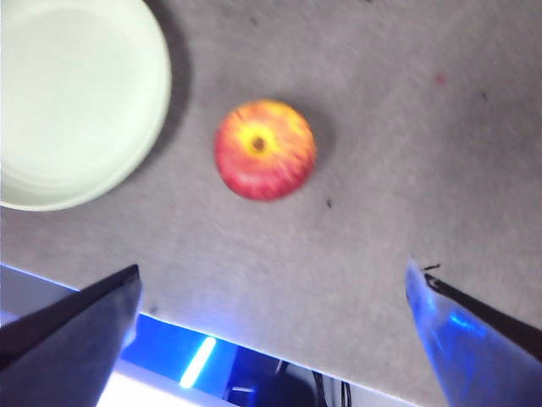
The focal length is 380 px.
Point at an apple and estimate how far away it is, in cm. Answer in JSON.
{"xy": [264, 142], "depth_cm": 25.1}
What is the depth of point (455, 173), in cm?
30.4
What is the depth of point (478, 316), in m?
0.096
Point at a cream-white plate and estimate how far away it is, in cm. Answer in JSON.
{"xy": [87, 69], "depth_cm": 31.6}
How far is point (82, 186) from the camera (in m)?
0.305
